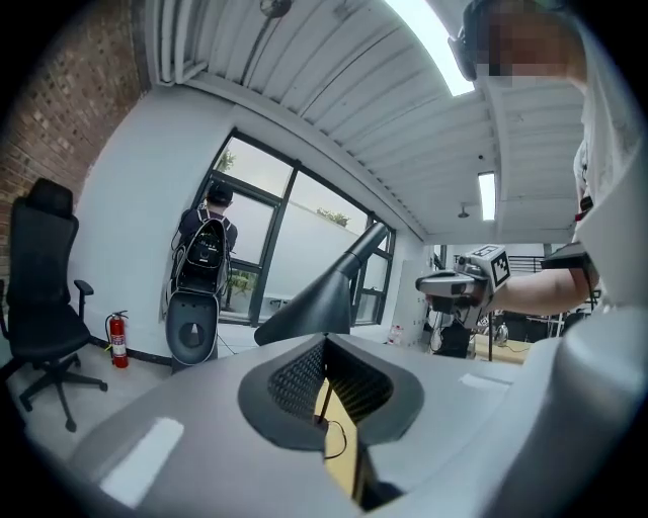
Is the spot at pixel (327, 181) in front of the spot at pixel (280, 128), as seen from the camera?
=> No.
Distance from the spot at pixel (253, 232) to the spot at pixel (329, 171), in feet?
=> They're about 4.5 ft apart.
From the spot at pixel (437, 293), how far is the spot at pixel (280, 128), in feet?
=> Looks like 6.9 ft.
Depth estimate for the spot at pixel (329, 171), please. I need it in feet.
=> It's 6.8 ft away.
If I'm looking through this camera, how far away is the spot at pixel (253, 232), in feet?
=> Looks like 5.4 ft.
How far into the scene is the spot at pixel (213, 135), counting from the camera, in feet?
=> 3.5 ft.
What depth does the camera see the spot at pixel (437, 293) at, in feet?
=> It's roughly 0.7 ft from the lens.
